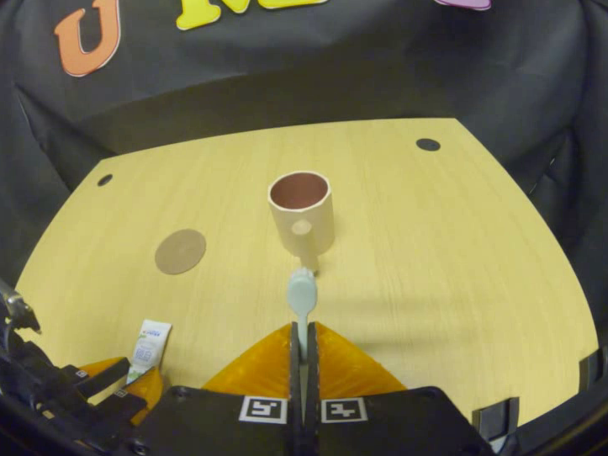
From where this photo was taken, how far away is point [333, 137]? Answer: Approx. 23.2 in
From where this photo was taken, how far away is point [294, 291]? Answer: Approx. 5.2 in
From where this photo was taken, how far away is point [194, 397]? Answer: Approx. 2.7 in
